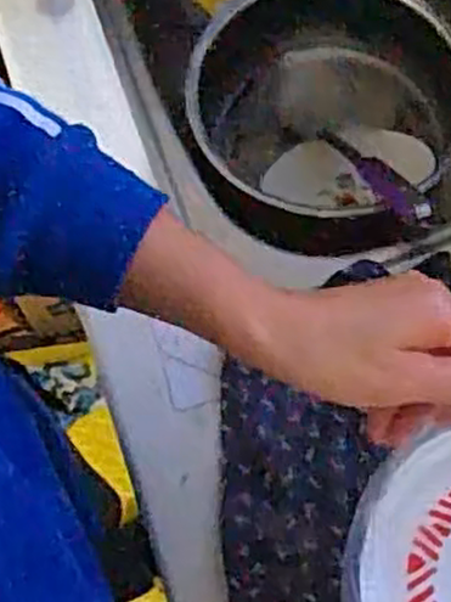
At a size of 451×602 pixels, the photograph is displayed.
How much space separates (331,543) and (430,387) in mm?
205

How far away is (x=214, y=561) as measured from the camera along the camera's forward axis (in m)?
0.568

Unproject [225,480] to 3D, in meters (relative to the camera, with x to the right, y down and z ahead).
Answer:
(0.001, 0.114, 0.581)

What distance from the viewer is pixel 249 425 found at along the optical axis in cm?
58.3

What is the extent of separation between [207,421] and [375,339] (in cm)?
24.1

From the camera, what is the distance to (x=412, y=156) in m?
0.758

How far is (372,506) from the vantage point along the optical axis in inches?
17.81

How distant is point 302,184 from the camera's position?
787 mm

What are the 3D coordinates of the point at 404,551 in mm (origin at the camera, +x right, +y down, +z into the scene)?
(94, 129, 466)

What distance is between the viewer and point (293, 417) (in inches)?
22.72

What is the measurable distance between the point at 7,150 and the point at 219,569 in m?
0.311

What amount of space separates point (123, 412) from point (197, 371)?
0.056 m

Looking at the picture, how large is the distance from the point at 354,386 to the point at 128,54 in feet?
1.504

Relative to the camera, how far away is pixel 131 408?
60.3cm

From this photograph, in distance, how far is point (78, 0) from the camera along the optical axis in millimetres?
716

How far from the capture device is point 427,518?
18.66 inches

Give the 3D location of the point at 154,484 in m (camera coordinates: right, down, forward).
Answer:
(-0.044, 0.117, 0.590)

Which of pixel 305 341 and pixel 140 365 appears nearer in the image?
pixel 305 341

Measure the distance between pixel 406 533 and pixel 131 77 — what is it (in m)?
0.445

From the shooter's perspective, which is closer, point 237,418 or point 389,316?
point 389,316

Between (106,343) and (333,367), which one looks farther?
(106,343)
